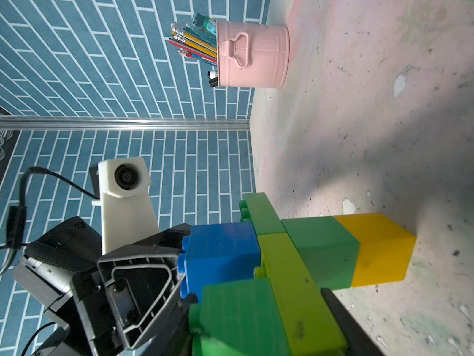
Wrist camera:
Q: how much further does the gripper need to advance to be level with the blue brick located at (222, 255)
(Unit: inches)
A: Approx. 0.5 in.
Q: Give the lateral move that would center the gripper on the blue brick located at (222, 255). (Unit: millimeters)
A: Left: 17 mm.
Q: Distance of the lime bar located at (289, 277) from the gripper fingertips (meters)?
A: Approx. 0.023 m.
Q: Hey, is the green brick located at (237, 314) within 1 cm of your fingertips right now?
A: No.
